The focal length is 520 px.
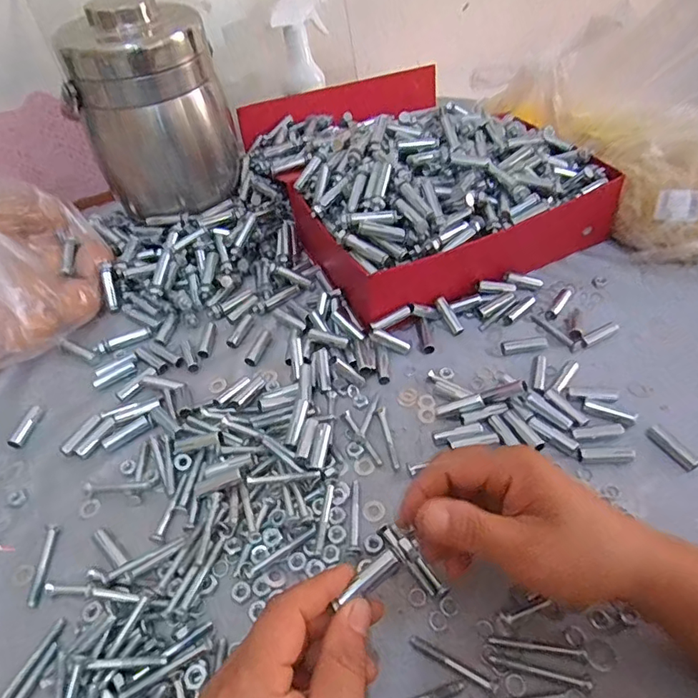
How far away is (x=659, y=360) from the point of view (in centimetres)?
45.8

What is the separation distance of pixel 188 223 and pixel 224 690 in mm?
490

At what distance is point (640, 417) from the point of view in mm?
417

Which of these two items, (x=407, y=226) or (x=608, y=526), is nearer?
(x=608, y=526)

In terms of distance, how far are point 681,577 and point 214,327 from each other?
42.1 centimetres

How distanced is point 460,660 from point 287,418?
20.7cm

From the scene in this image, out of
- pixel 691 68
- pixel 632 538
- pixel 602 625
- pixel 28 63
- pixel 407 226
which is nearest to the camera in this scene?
pixel 632 538

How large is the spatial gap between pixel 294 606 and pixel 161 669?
0.409 feet

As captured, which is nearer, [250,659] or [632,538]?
[250,659]

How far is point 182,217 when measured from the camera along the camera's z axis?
0.598 meters

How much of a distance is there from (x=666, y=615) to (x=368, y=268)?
0.320 metres

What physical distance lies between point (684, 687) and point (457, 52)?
0.930 metres

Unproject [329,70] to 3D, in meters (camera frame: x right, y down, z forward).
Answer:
(-0.030, -0.422, 0.787)

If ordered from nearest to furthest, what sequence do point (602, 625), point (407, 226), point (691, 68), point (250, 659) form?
point (250, 659) < point (602, 625) < point (407, 226) < point (691, 68)

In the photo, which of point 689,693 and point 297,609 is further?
point 689,693

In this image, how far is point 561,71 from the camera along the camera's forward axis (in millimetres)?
600

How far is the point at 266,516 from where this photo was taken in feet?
1.235

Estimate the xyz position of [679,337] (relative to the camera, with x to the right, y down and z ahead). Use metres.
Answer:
(0.306, -0.010, 0.481)

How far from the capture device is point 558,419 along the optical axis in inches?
16.39

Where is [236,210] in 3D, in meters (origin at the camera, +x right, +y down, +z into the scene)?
(-0.131, -0.161, 0.604)

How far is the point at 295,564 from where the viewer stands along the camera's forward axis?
360 mm

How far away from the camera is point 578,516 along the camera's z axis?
27.2 cm

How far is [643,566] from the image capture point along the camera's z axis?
0.263m
